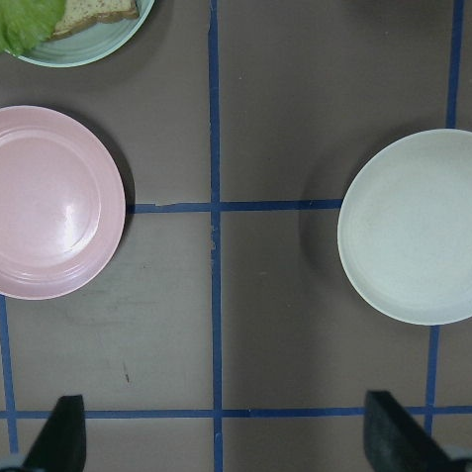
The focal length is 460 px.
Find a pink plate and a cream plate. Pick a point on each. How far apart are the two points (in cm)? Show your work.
Pink plate: at (30, 203), depth ~ 49.3 cm
Cream plate: at (423, 226), depth ~ 47.8 cm
Offset across the image ~ 41.5 cm
Depth offset = 49.3 - 47.8 = 1.5 cm
Distance = sqrt(offset across the image**2 + depth offset**2) = sqrt(41.5**2 + 1.5**2) = 41.5 cm
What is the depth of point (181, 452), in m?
0.540
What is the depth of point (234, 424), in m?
0.532
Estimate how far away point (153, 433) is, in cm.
53.7
